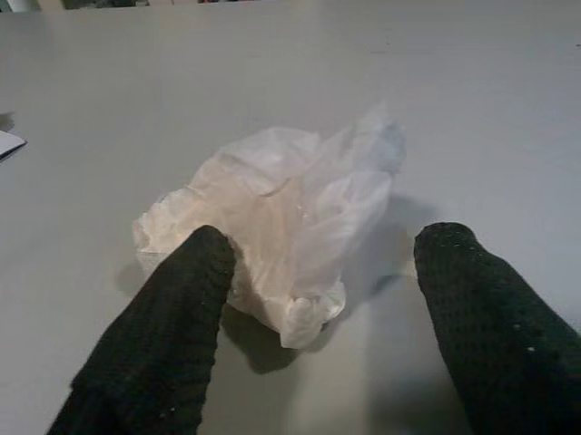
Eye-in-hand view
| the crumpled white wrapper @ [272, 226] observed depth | 4 in |
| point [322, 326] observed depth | 4 in |
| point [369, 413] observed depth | 3 in |
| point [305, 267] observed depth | 4 in |
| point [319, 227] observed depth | 4 in |
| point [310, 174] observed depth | 4 in |
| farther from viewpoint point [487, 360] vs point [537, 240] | Point [537, 240] |
